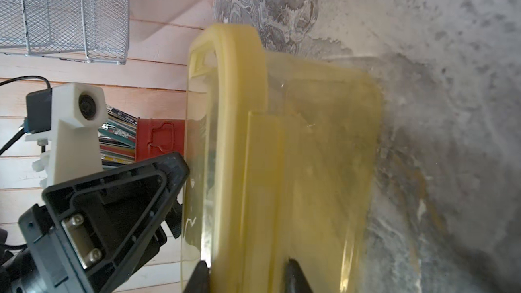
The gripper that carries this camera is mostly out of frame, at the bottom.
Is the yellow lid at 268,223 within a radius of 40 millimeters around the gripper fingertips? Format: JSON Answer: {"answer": true}
